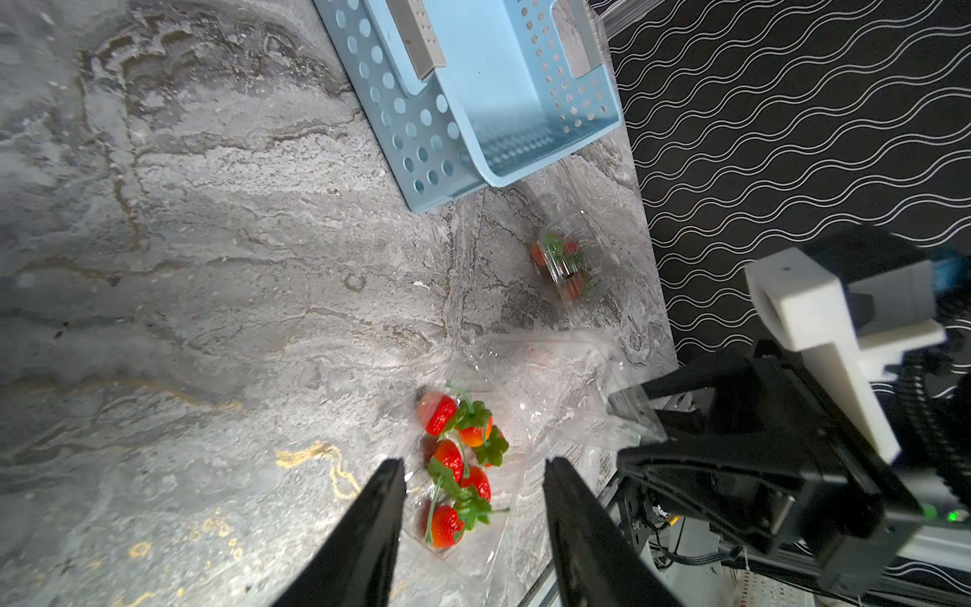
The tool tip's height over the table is 4.9 inches.
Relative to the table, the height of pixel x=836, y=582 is 7.5 inches.
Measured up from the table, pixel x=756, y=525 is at 6.5 inches.
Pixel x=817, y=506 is 7.4 inches above the table.
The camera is 7.8 inches above the table.
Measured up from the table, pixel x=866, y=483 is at 8.1 inches.
